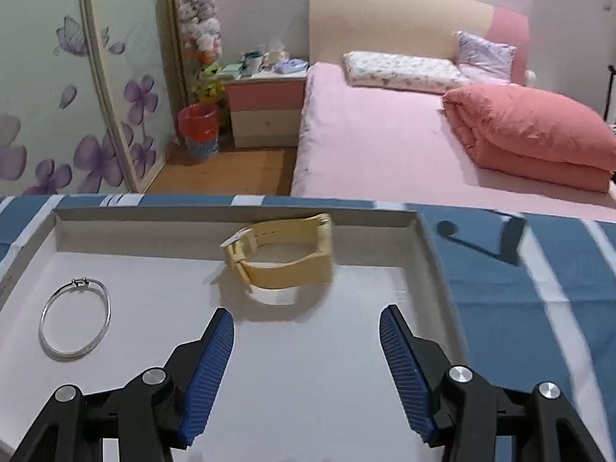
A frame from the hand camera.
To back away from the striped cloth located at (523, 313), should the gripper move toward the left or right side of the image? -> left
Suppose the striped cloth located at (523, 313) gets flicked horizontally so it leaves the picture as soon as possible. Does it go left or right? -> right
